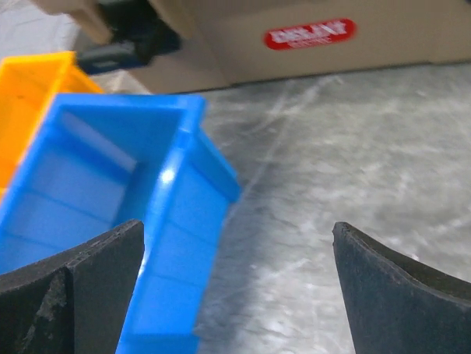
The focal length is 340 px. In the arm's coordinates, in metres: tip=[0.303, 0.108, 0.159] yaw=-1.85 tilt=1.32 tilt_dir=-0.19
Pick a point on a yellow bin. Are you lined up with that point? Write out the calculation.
Yellow bin: pixel (31, 77)
Where the gripper would land if lowered vertically: (302, 280)
Gap right in the picture ≈ -0.313 m
Gap up in the picture ≈ 0.251 m
Picture right, in the arm's axes = (cos(yaw), sin(yaw)) = (cos(-1.85), sin(-1.85)) = (-0.276, -0.961)
Picture up, in the arm's axes = (-sin(yaw), cos(yaw)) = (0.961, -0.276)
Move = gap right × picture right + gap up × picture up = -0.313 × (-0.276, -0.961) + 0.251 × (0.961, -0.276) = (0.328, 0.232) m
Goal = tip + move = (0.303, 0.108) + (0.328, 0.232) = (0.631, 0.340) m
Length of the move = √(0.328² + 0.232²) = 0.402 m
Lined up (within 0.02 m)? 0.402 ≥ 0.02, so no
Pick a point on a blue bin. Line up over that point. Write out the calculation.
Blue bin: pixel (123, 164)
Where the gripper would land if lowered vertically: (302, 280)
Gap right in the picture ≈ -0.182 m
Gap up in the picture ≈ 0.127 m
Picture right, in the arm's axes = (cos(yaw), sin(yaw)) = (cos(-1.85), sin(-1.85)) = (-0.276, -0.961)
Picture up, in the arm's axes = (-sin(yaw), cos(yaw)) = (0.961, -0.276)
Move = gap right × picture right + gap up × picture up = -0.182 × (-0.276, -0.961) + 0.127 × (0.961, -0.276) = (0.172, 0.140) m
Goal = tip + move = (0.303, 0.108) + (0.172, 0.140) = (0.475, 0.248) m
Length of the move = √(0.172² + 0.140²) = 0.222 m
Lined up already (within 0.02 m)? 0.222 ≥ 0.02, so no
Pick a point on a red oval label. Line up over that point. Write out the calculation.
Red oval label: pixel (332, 31)
Where the gripper would land if lowered vertically: (302, 280)
Gap right in the picture ≈ 0.050 m
Gap up in the picture ≈ 0.191 m
Picture right, in the arm's axes = (cos(yaw), sin(yaw)) = (cos(-1.85), sin(-1.85)) = (-0.276, -0.961)
Picture up, in the arm's axes = (-sin(yaw), cos(yaw)) = (0.961, -0.276)
Move = gap right × picture right + gap up × picture up = 0.050 × (-0.276, -0.961) + 0.191 × (0.961, -0.276) = (0.170, -0.101) m
Goal = tip + move = (0.303, 0.108) + (0.170, -0.101) = (0.473, 0.007) m
Length of the move = √(0.170² + (-0.101)²) = 0.198 m
Lined up already (within 0.02 m)? 0.198 ≥ 0.02, so no
